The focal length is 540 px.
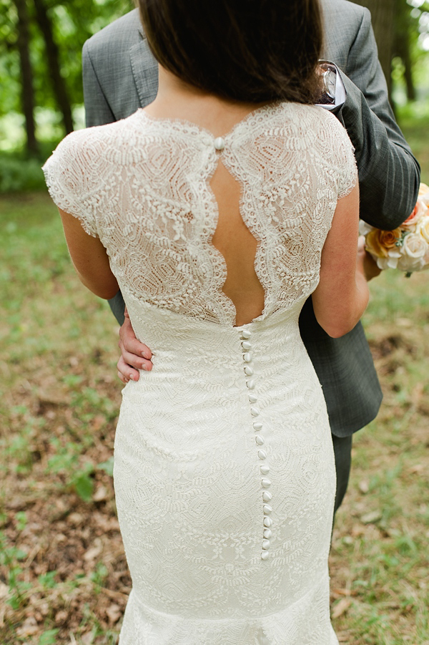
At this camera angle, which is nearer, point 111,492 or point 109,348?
point 111,492

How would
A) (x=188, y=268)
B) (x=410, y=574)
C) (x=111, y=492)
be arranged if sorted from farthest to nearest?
1. (x=111, y=492)
2. (x=410, y=574)
3. (x=188, y=268)

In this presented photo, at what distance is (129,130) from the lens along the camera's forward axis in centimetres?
114

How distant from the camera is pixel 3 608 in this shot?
8.98 feet

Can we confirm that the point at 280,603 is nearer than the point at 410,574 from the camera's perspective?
Yes

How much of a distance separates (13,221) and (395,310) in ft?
23.3

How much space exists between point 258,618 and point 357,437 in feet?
8.24

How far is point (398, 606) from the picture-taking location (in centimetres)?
272

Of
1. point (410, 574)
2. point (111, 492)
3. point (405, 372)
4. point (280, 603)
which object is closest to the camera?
point (280, 603)

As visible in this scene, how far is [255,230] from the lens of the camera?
3.94 feet

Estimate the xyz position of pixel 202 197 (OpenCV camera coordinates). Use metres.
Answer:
(-0.03, -0.27, 1.15)

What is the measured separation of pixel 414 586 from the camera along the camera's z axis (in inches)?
111

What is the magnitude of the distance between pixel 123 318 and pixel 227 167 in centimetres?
101

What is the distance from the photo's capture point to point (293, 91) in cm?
114

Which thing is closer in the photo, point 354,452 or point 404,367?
point 354,452

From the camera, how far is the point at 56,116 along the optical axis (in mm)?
22875

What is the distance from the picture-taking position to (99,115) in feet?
6.14

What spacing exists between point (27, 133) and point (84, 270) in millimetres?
14305

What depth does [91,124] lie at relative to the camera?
6.30 ft

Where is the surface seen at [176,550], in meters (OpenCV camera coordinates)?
(-0.10, 0.61, 1.45)

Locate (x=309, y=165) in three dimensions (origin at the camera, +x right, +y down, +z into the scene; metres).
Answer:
(0.21, -0.35, 1.20)

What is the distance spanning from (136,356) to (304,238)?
0.57 m

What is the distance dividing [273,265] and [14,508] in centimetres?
286
